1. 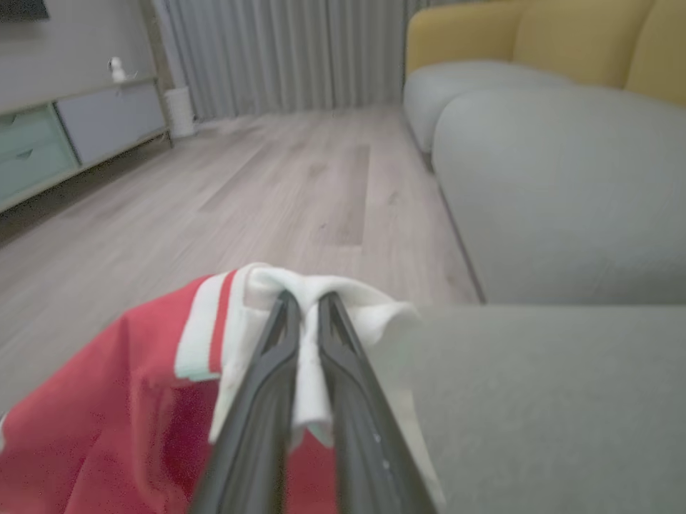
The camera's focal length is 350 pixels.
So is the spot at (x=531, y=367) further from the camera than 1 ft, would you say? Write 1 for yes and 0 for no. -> 0
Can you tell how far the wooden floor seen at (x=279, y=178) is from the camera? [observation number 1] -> Estimated at 5.7 ft.
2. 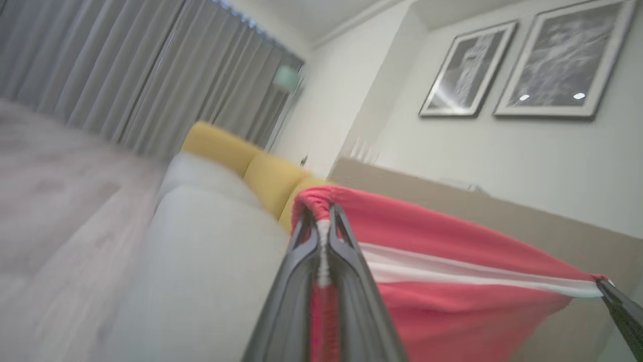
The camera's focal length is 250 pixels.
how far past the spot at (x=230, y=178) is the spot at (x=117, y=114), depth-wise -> Around 2.4 ft, I think.
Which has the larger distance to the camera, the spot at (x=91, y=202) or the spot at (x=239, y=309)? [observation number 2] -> That would be the spot at (x=91, y=202).
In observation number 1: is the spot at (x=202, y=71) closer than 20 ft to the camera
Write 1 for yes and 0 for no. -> 1
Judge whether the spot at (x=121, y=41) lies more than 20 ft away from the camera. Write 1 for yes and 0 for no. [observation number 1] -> 0
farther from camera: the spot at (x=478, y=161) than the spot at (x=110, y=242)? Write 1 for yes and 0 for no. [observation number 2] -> 1
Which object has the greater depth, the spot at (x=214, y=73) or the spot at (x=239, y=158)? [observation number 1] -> The spot at (x=214, y=73) is deeper.
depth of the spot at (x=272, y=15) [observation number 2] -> The camera is 10.1 ft from the spot at (x=272, y=15).
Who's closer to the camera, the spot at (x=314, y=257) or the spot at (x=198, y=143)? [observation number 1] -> The spot at (x=314, y=257) is closer.
